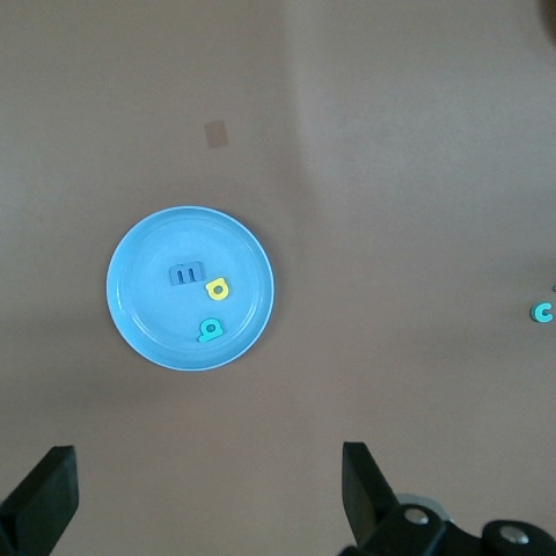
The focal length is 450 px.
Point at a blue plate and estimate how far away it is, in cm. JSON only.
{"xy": [144, 313], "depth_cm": 55.2}
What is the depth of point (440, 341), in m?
0.569
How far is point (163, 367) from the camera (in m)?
0.570
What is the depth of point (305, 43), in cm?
51.8
